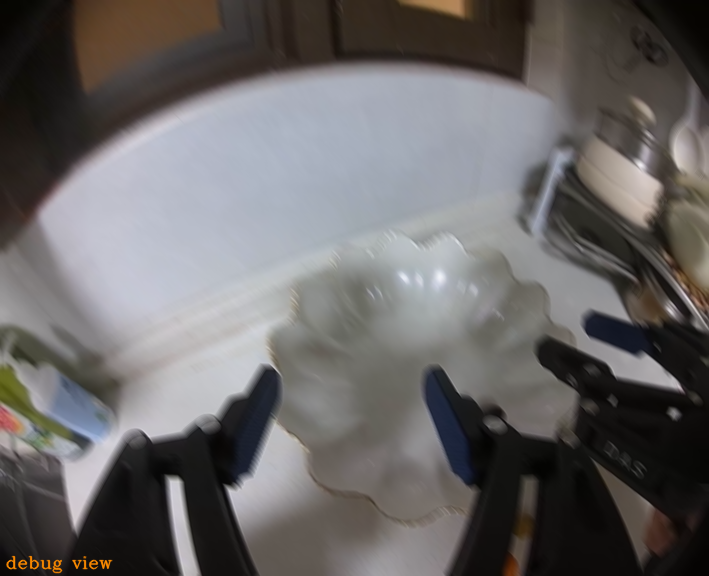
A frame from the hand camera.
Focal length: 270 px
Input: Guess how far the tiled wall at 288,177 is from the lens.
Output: 23.1 cm
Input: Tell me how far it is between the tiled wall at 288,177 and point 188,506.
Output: 25.0 cm
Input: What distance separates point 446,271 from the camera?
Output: 30.1 cm
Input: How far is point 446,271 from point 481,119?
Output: 20.8 cm
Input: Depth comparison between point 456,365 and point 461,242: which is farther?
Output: Point 461,242
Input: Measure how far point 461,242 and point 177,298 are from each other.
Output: 40.3 cm
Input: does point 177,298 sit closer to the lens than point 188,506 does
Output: No
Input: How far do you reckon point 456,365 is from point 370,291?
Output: 12.4 cm
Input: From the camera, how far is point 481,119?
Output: 26.0 cm
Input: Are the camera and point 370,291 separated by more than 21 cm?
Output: Yes
